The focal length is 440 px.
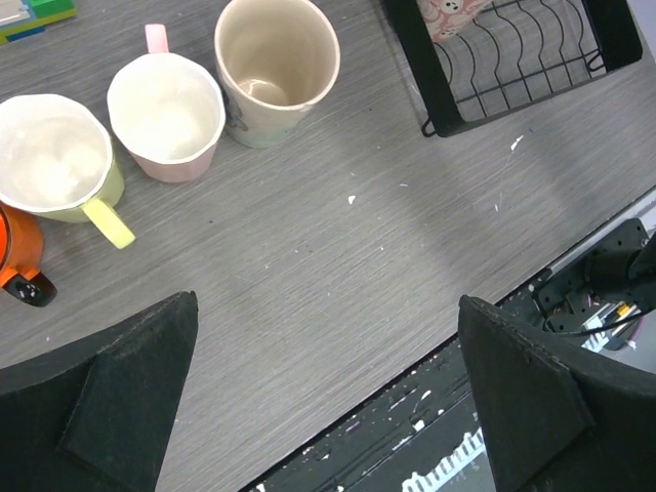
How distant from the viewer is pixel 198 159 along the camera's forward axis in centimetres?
33.4

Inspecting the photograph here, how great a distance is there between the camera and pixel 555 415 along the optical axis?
8.4 cm

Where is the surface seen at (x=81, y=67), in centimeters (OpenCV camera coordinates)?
(-23.0, -16.7, 41.3)

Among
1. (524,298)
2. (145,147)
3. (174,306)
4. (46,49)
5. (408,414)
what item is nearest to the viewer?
(174,306)

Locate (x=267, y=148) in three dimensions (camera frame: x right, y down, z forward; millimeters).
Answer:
(-63, -101, 458)

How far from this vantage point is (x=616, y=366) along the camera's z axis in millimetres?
85

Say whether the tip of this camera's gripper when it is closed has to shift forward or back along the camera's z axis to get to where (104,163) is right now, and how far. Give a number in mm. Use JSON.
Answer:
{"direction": "forward", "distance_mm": 181}

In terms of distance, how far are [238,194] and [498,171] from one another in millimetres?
314

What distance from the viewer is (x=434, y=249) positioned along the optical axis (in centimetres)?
50.5

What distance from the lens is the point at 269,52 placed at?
40.1 centimetres

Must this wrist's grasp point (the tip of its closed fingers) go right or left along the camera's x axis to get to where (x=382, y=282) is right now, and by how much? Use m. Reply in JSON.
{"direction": "right", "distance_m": 0.061}

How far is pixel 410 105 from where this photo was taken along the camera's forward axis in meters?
0.509

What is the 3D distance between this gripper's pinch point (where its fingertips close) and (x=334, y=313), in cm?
32.2

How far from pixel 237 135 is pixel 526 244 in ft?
1.200

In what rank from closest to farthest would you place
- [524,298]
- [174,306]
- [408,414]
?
[174,306]
[408,414]
[524,298]

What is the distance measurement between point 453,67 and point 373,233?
21.3 cm

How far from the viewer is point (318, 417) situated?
0.454 metres

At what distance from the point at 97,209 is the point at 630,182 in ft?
2.122

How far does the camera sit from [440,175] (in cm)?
51.3

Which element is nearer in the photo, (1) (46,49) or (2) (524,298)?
(1) (46,49)

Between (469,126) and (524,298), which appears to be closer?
(469,126)

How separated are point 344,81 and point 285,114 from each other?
0.182 metres

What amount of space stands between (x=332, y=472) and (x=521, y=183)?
1.310 feet

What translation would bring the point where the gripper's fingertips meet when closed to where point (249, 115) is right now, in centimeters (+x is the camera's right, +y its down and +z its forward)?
(-6.1, -12.1, 19.8)

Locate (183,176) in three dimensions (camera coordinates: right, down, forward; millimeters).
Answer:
(-121, -58, 376)

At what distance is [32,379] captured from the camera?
0.075 meters

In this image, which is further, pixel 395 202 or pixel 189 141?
pixel 395 202
